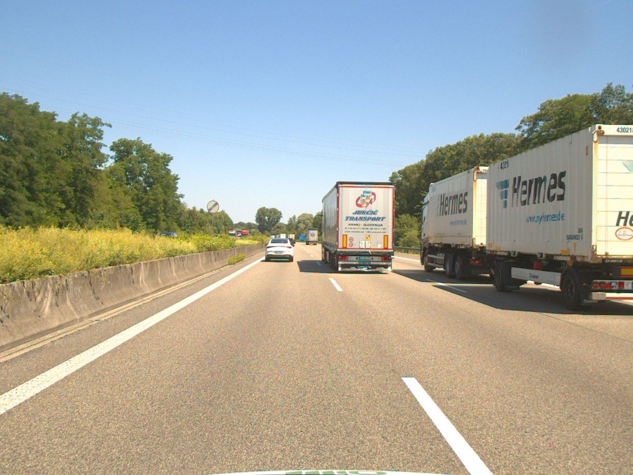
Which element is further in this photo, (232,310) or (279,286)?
(279,286)

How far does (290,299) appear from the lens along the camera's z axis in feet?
52.8

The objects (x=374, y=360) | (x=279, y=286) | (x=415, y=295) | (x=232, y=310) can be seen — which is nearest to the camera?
(x=374, y=360)

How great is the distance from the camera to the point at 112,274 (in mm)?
13849

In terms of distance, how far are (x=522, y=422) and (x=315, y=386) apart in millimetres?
2104

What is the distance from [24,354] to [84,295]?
3.72m

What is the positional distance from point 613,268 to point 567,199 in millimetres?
1940

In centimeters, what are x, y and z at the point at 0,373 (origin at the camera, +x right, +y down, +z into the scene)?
(-351, 144, 703)

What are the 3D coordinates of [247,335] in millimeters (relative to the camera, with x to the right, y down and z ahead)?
(-1099, 1483, 10152)

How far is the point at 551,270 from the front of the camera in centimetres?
1643

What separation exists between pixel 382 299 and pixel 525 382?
9.26 meters

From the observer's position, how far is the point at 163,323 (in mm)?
11365

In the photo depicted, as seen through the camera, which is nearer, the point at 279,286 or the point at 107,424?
the point at 107,424

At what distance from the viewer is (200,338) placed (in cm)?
970

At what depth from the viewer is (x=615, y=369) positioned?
7.74m

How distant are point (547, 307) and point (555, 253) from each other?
1.35m

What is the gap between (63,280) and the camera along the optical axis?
1085cm

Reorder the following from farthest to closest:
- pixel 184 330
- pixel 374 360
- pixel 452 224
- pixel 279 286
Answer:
pixel 452 224
pixel 279 286
pixel 184 330
pixel 374 360

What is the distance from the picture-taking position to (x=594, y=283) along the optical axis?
44.4ft

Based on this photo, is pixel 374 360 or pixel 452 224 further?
pixel 452 224

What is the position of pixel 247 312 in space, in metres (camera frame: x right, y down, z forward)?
(-1.42, 1.48, 13.17)

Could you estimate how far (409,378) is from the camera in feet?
23.1

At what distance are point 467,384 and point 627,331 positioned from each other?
18.2 ft
